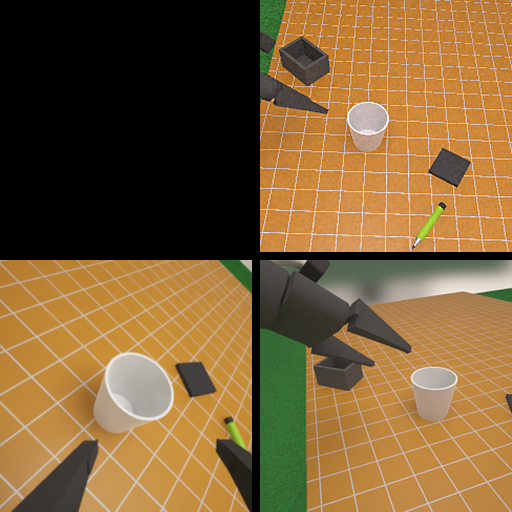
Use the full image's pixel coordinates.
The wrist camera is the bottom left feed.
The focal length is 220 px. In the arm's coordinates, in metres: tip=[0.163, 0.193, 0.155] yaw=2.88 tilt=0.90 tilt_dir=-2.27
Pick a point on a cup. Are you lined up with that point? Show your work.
Cup: at (133, 393)
Where the gripper would land if lowered vertically: (85, 483)
Offset right in the picture: about 0.049 m
Offset up in the picture: about 0.125 m
Picture right, in the arm's axes = (cos(yaw), sin(yaw)) = (cos(2.88), sin(2.88)) = (-0.966, 0.259)
Picture up, in the arm's axes = (-sin(yaw), cos(yaw)) = (-0.259, -0.966)
Move = offset right * picture right + offset up * picture up = 0.049 * (-0.966, 0.259) + 0.125 * (-0.259, -0.966) = (-0.080, -0.108) m
Target = tip + move = (0.163, 0.193) + (-0.080, -0.108) = (0.083, 0.085) m
Distance to move = sqrt((-0.080)^2 + (-0.108)^2) = 0.134 m
Lined up (within 0.02 m)? 0.134 >= 0.02, so no
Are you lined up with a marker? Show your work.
Marker: at (234, 431)
Where the gripper would land if lowered vertically: (85, 483)
Offset right in the picture: about 0.262 m
Offset up in the picture: about 0.104 m
Picture right, in the arm's axes = (cos(yaw), sin(yaw)) = (cos(2.88), sin(2.88)) = (-0.966, 0.259)
Picture up, in the arm's axes = (-sin(yaw), cos(yaw)) = (-0.259, -0.966)
Move = offset right * picture right + offset up * picture up = 0.262 * (-0.966, 0.259) + 0.104 * (-0.259, -0.966) = (-0.280, -0.033) m
Target = tip + move = (0.163, 0.193) + (-0.280, -0.033) = (-0.117, 0.160) m
Distance to move = sqrt((-0.280)^2 + (-0.033)^2) = 0.282 m
Lined up (within 0.02 m)? 0.282 >= 0.02, so no
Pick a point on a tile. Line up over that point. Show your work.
Tile: at (195, 378)
Where the gripper would land if lowered vertically: (85, 483)
Offset right in the picture: about 0.191 m
Offset up in the picture: about 0.203 m
Picture right, in the arm's axes = (cos(yaw), sin(yaw)) = (cos(2.88), sin(2.88)) = (-0.966, 0.259)
Picture up, in the arm's axes = (-sin(yaw), cos(yaw)) = (-0.259, -0.966)
Move = offset right * picture right + offset up * picture up = 0.191 * (-0.966, 0.259) + 0.203 * (-0.259, -0.966) = (-0.237, -0.147) m
Target = tip + move = (0.163, 0.193) + (-0.237, -0.147) = (-0.074, 0.046) m
Distance to move = sqrt((-0.237)^2 + (-0.147)^2) = 0.279 m
Lined up before the move (within 0.02 m)? 0.279 >= 0.02, so no
